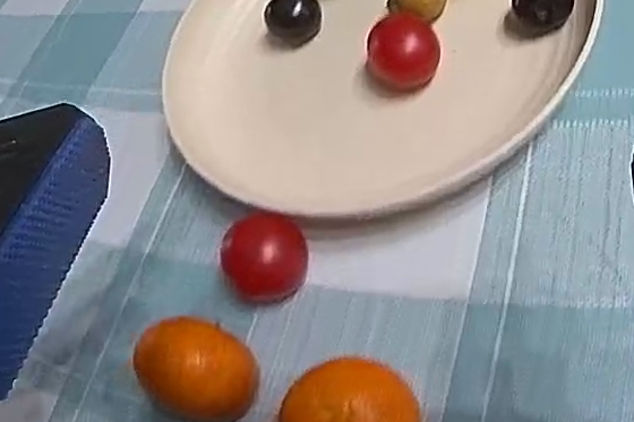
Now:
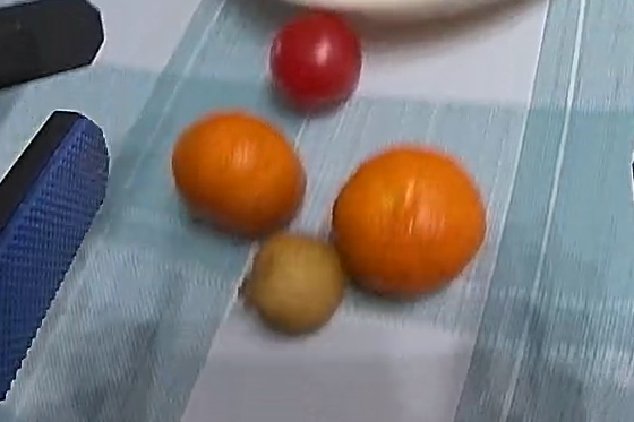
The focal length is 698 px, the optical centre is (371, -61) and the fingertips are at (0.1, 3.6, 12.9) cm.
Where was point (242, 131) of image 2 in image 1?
[196, 337]
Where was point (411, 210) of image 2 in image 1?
out of view
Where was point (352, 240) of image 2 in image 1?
out of view
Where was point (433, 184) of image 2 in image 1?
[369, 397]
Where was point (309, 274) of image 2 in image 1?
out of view
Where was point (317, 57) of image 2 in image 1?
[264, 256]
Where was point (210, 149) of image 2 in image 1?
[166, 354]
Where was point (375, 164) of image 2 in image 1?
[317, 373]
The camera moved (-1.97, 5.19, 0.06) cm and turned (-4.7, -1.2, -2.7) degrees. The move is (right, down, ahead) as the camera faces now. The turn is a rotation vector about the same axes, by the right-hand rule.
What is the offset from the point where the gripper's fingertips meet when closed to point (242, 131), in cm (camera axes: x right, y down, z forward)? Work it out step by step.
Same point in image 1: (196, 337)
Lens distortion: too large to triangulate
Depth by eye ≈ 20.1 cm
Right of the camera ≈ -3.8 cm
Down from the camera ≈ 5.8 cm
Offset = (right, down, depth) - fingertips = (-3.8, 5.8, 20.1) - (0.1, 3.6, 12.9) = (-3.9, 2.2, 7.2) cm
Between the fingers? no
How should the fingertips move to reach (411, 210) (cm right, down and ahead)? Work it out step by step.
Same point in image 1: out of view, so can't triangulate
Depth by eye ≈ 17.4 cm
Right of the camera ≈ 1.1 cm
Down from the camera ≈ 7.2 cm
Offset = (right, down, depth) - fingertips = (1.1, 7.2, 17.4) - (0.1, 3.6, 12.9) = (1.0, 3.6, 4.5) cm
Between the fingers? no
